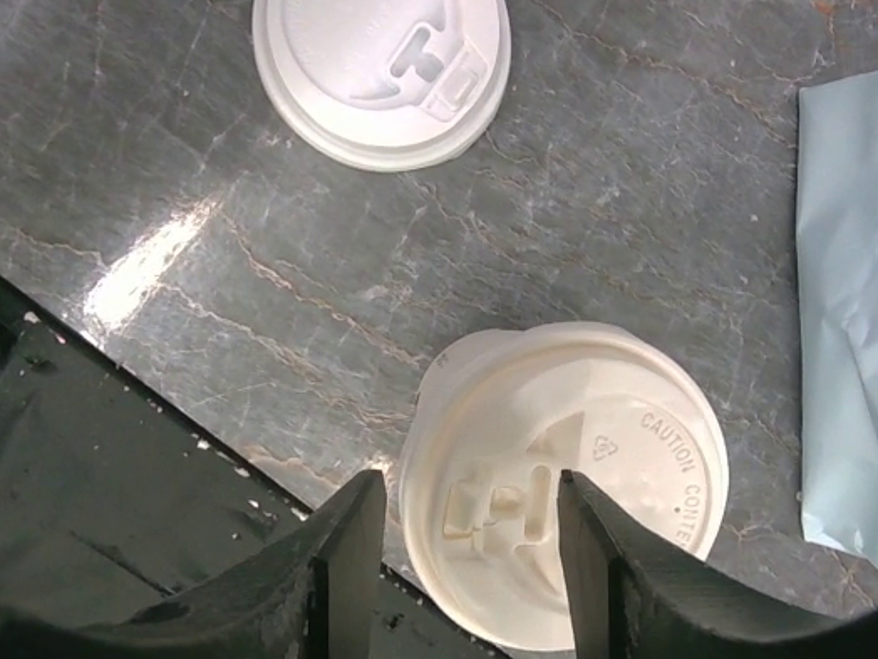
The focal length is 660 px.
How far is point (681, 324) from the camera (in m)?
0.286
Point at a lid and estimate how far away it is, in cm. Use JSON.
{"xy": [387, 77], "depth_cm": 22.5}
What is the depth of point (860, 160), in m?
0.242
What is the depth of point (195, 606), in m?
0.076
